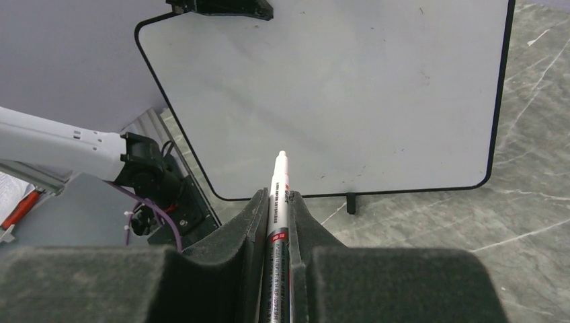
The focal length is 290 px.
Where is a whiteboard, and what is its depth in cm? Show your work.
Location: (355, 84)
Opposite edges: (169, 103), (501, 89)
Size in pixels = sqrt((501 - 169)^2 + (103 - 89)^2) = 332 px
True size ≈ 40.9 cm
Distance = focal length * true size / size in pixels = 290 * 40.9 / 332 = 35.7 cm
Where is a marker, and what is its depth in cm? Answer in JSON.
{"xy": [273, 307], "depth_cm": 8.8}
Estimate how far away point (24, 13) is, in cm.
52.2
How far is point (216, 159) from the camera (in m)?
0.44
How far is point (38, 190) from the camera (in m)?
0.72
